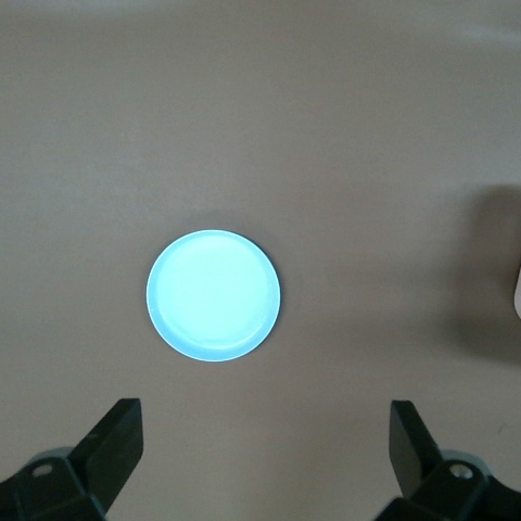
| the light blue plate width (centimeters) | 18 |
| the light blue plate camera distance (centimeters) | 60 |
